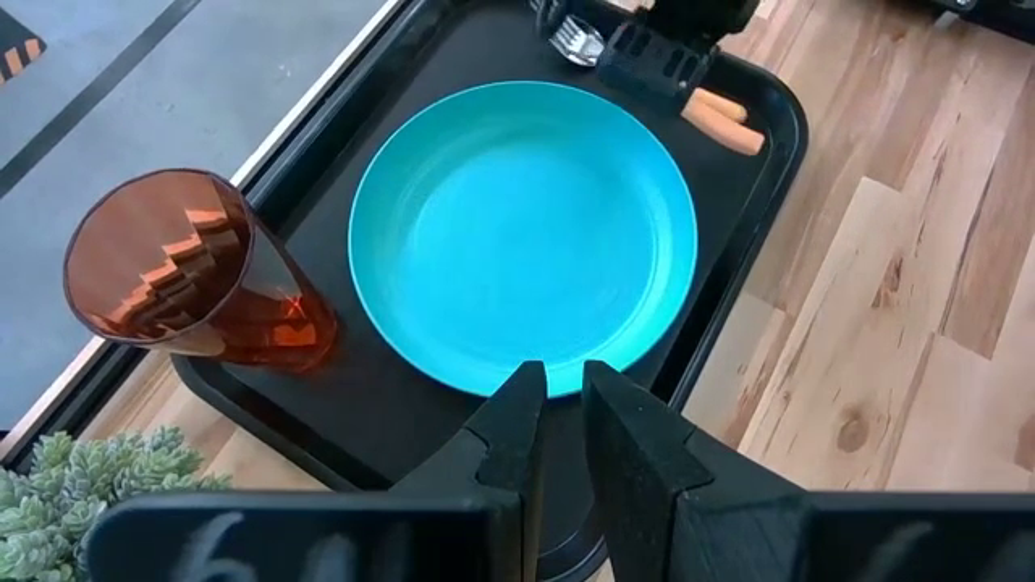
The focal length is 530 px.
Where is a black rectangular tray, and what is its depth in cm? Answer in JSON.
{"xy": [361, 419], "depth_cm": 37.1}
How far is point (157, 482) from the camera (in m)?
0.262
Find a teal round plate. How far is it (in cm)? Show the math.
Location: (523, 227)
Endpoints: (350, 235), (696, 242)
Span in the image = √((696 - 350)² + (242 - 235)²) = 346 px
Actual span ≈ 25.1 cm
Depth = focal length × actual span / span in the image = 530 × 25.1 / 346 = 38.4 cm
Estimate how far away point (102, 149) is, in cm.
148.9
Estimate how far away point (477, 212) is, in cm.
41.9
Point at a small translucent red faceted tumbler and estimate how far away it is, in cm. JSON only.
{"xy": [185, 282], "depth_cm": 29.7}
